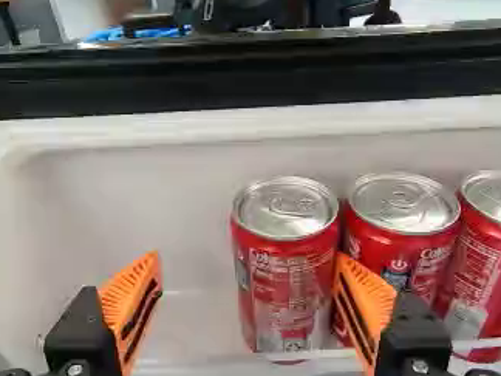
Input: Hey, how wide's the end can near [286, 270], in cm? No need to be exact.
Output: It's about 5 cm across.
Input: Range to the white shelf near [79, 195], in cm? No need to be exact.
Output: I'd say 21 cm.
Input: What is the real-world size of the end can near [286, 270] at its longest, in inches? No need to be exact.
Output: Around 4 in long.
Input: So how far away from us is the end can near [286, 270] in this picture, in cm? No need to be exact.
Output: About 18 cm from the camera.
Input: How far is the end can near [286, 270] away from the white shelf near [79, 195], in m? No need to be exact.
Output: Best guess: 0.13 m.
